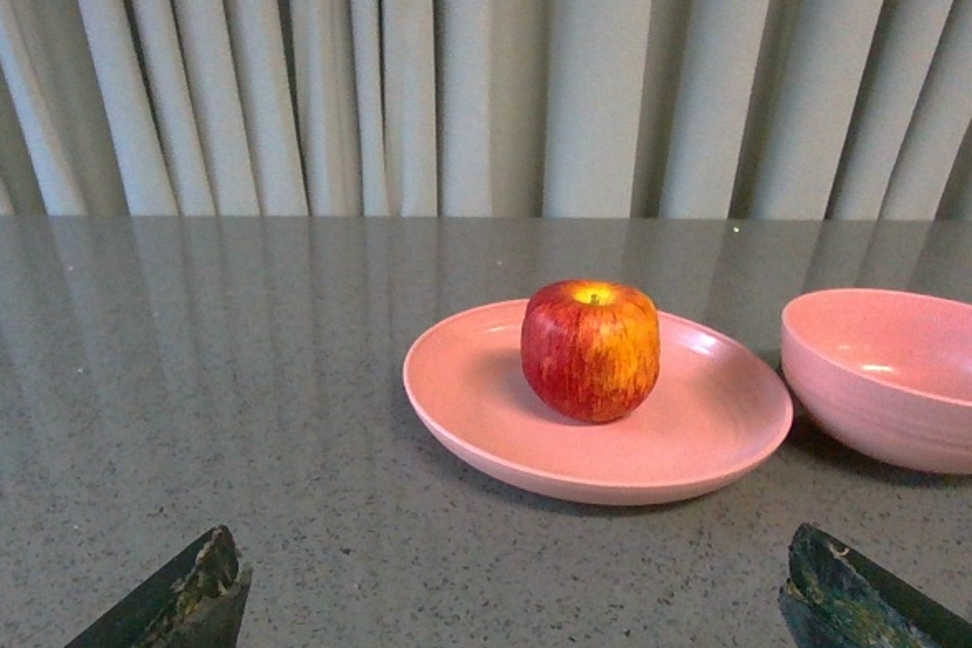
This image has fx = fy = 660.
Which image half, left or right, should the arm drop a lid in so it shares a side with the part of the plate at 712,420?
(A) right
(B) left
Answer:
A
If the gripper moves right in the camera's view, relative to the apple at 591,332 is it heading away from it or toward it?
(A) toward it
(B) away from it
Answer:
A
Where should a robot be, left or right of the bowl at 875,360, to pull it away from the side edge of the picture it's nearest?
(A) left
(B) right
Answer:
A
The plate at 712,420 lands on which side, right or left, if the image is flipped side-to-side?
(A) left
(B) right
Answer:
A
